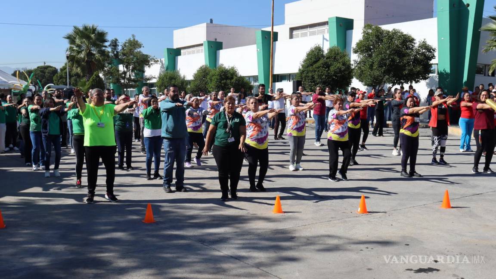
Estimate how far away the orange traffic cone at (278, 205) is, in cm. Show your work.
Opposite edges: (277, 195), (281, 213)
True size ≈ 27.9 cm
Apparent size = √((281 - 277)² + (213 - 195)²) = 18 px
Focal length ≈ 450 px
Distance from the camera = focal length × true size / apparent size = 450 × 27.9 / 18 = 697.5 cm
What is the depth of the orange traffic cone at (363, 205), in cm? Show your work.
Opposite edges: (361, 195), (365, 213)
True size ≈ 28.7 cm
Apparent size = √((365 - 361)² + (213 - 195)²) = 18 px
Distance from the camera = focal length × true size / apparent size = 450 × 28.7 / 18 = 717.5 cm
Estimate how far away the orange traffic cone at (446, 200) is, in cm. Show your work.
Opposite edges: (445, 189), (449, 208)
True size ≈ 30.3 cm
Apparent size = √((449 - 445)² + (208 - 189)²) = 19 px
Distance from the camera = focal length × true size / apparent size = 450 × 30.3 / 19 = 717.6 cm
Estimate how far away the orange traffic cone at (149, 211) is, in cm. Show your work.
Opposite edges: (148, 203), (152, 223)
True size ≈ 28.3 cm
Apparent size = √((152 - 148)² + (223 - 203)²) = 20 px
Distance from the camera = focal length × true size / apparent size = 450 × 28.3 / 20 = 636.8 cm
